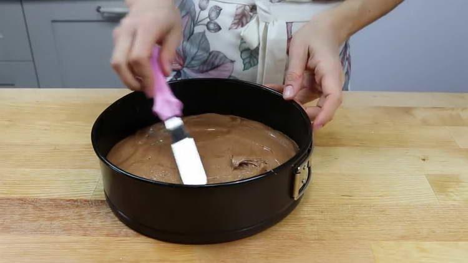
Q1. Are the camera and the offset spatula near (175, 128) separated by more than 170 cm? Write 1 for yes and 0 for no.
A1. 0

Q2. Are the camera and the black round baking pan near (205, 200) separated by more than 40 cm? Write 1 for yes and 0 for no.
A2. 1

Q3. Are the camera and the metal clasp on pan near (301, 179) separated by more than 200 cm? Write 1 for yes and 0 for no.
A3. 0

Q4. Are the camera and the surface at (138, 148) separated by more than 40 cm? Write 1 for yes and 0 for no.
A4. 1

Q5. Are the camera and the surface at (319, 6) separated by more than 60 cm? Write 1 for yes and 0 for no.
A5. 1

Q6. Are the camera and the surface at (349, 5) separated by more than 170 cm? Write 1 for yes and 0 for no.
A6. 0

